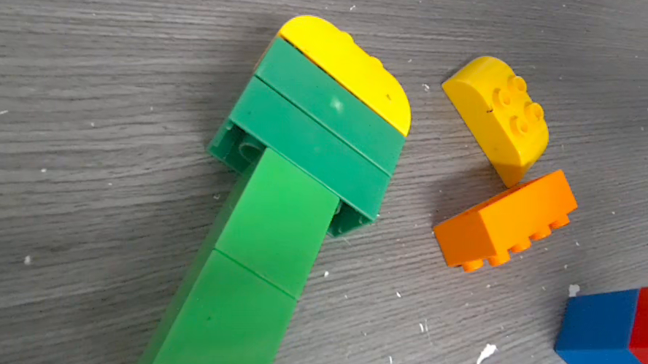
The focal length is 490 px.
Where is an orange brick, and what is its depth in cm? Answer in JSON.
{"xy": [499, 228], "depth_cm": 20.5}
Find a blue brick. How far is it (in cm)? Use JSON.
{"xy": [596, 331], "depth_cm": 23.3}
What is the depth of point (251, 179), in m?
0.157
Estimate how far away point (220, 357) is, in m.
0.138
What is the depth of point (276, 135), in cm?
16.6
